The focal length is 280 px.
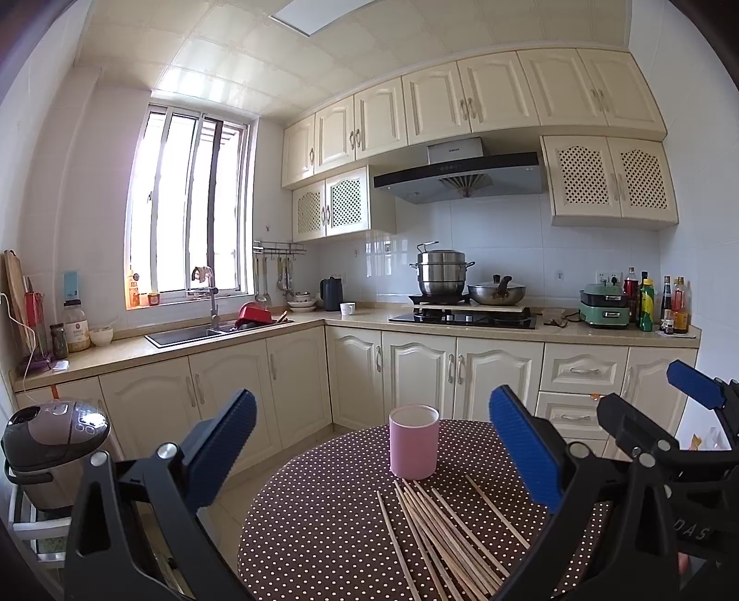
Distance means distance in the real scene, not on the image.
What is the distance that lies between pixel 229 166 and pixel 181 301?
44.14 inches

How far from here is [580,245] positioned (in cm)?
136.9

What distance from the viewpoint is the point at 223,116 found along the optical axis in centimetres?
164.7

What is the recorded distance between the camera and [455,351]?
4.294 feet

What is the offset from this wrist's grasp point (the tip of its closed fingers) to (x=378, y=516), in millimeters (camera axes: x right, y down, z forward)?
(10, 286, 225)

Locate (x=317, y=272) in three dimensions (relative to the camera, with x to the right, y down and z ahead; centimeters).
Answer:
(-49.2, -33.8, 254.6)

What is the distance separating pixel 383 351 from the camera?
1555 millimetres

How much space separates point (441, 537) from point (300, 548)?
7.69 inches

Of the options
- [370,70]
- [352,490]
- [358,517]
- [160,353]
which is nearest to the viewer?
[358,517]

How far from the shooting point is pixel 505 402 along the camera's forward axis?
101 mm

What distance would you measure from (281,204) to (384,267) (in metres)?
1.031

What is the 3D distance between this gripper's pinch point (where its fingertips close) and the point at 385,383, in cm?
148.5

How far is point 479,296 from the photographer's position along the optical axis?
1.446 metres

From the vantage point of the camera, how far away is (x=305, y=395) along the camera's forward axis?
67.30 inches

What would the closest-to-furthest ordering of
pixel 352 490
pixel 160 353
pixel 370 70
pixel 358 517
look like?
pixel 358 517 → pixel 352 490 → pixel 160 353 → pixel 370 70

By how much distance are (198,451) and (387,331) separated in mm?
1458

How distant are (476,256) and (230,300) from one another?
1.748 meters

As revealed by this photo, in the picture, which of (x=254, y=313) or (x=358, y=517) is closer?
(x=358, y=517)

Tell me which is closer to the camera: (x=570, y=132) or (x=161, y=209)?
(x=570, y=132)

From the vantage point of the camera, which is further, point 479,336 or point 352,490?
point 479,336

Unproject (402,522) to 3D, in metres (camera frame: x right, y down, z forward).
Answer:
(0.046, 0.312, 0.328)

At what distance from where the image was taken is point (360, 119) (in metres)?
1.621

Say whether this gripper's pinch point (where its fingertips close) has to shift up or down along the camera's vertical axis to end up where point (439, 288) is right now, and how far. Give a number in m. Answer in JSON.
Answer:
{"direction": "up", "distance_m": 0.152}

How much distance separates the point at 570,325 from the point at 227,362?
1707 mm

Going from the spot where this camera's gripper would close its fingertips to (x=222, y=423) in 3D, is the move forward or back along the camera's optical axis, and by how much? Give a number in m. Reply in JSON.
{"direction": "back", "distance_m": 0.046}

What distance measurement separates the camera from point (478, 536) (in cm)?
26.4

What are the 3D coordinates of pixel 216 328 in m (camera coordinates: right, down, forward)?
(-0.954, 0.116, 1.568)
